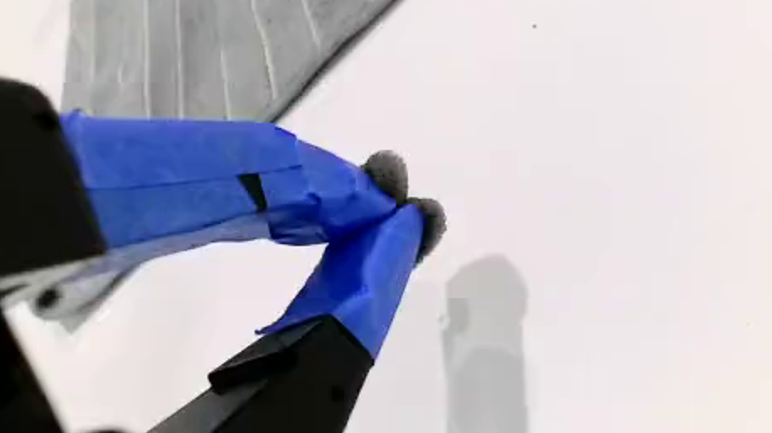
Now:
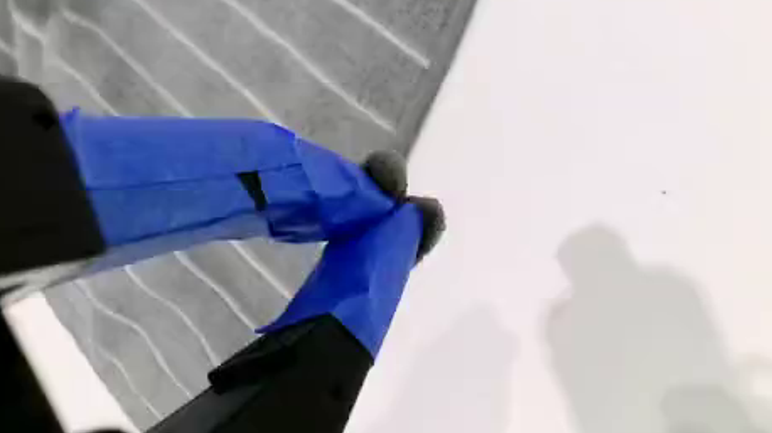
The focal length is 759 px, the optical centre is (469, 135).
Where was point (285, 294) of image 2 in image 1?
hidden
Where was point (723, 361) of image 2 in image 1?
[512, 216]
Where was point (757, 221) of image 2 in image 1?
[597, 65]
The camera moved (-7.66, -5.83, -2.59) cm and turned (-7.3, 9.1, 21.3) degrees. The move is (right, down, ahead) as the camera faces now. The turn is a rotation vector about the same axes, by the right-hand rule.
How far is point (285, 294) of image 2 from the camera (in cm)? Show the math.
In image 1: hidden, so can't triangulate
Depth ≈ 29.5 cm
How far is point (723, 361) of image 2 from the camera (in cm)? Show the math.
In image 1: (512, 216)
Lens distortion: small
Without the rotation = (512, 216) rotated by (7.3, -9.1, -21.3) degrees = (402, 122)
Shift in x = 402 - 723 = -321 px
Pixels from centre = 402 - 469 = -67 px
Depth = (focal length · move right - pixels from centre · move ahead) / shift = (759 · (-7.66) - (-67) · (-2.59)) / (-321) = (-5813.94 - 173.53) / (-321) = -5987.47 / (-321) = 18.7 cm
